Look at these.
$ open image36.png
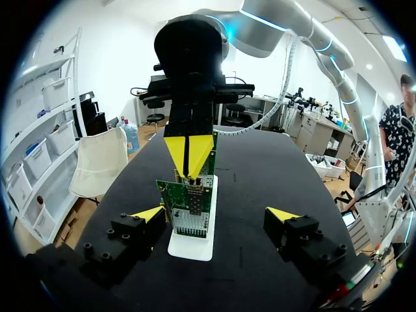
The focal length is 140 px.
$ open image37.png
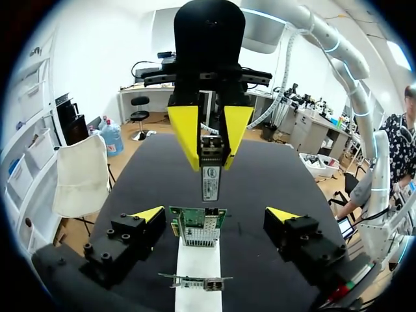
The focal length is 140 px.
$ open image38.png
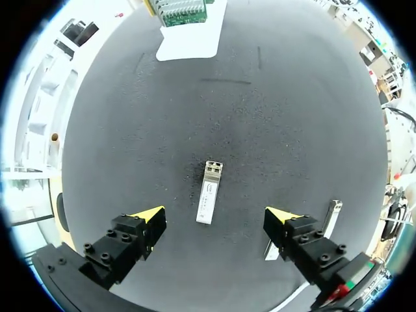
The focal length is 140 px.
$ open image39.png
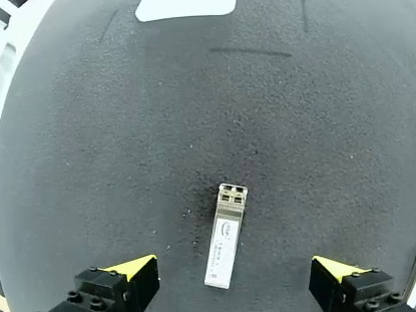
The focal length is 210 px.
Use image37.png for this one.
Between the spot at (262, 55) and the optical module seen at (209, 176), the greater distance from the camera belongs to the spot at (262, 55).
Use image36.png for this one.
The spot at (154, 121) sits 6.5 feet from the camera.
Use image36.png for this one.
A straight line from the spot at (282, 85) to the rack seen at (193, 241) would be 10.6 feet long.
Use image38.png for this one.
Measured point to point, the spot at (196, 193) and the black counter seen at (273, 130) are 0.3 feet apart.
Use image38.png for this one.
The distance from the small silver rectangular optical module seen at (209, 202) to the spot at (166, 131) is 0.3 feet.
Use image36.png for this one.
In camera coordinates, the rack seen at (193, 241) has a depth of 0.7 feet.
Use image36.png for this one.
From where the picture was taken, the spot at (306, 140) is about 5.5 feet away.
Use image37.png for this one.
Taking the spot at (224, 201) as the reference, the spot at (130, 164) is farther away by 0.2 feet.
